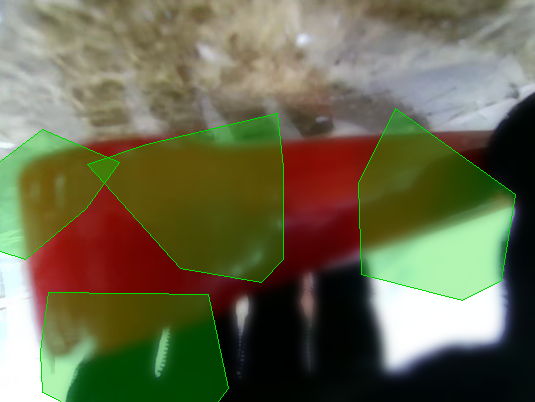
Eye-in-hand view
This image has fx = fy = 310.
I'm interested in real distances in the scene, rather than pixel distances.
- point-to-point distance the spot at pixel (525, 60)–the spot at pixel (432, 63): 0.035 metres
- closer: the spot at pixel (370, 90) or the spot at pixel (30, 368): the spot at pixel (370, 90)
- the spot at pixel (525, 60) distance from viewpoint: 0.086 metres
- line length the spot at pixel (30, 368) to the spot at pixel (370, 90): 0.730 metres
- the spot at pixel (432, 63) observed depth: 0.077 metres
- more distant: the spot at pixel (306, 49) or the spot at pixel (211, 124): the spot at pixel (211, 124)
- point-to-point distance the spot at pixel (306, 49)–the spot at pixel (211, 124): 0.033 metres
